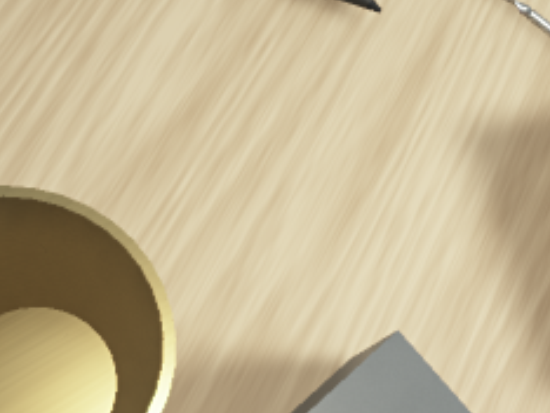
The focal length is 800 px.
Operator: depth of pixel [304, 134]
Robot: roughly 31.9 centimetres
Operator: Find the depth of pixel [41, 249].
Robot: roughly 23.7 centimetres
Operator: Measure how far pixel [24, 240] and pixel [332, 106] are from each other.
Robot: roughly 14.1 centimetres
